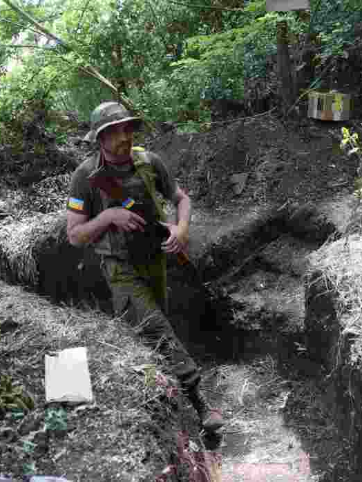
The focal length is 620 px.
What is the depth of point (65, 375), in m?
3.418
